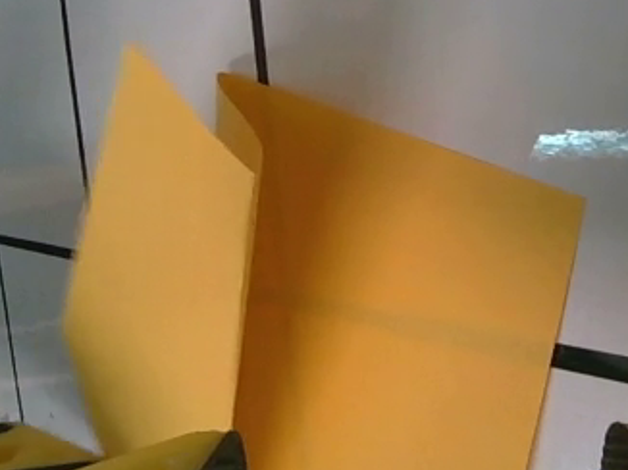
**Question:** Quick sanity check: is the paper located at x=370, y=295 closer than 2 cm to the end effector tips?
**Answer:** nope

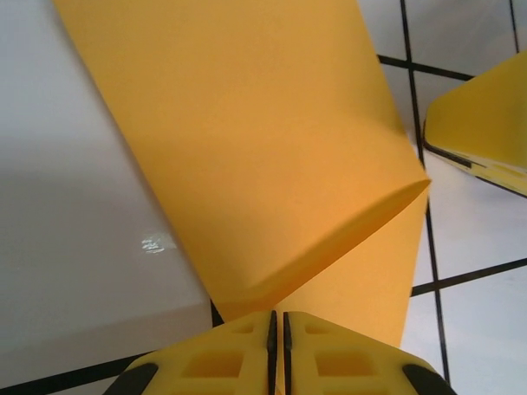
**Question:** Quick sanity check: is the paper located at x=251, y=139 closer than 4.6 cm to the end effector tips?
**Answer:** nope

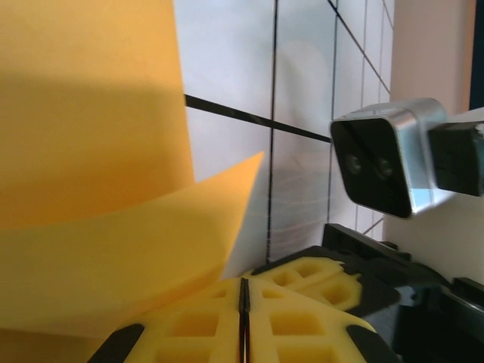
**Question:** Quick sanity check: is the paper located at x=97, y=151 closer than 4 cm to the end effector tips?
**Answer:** nope

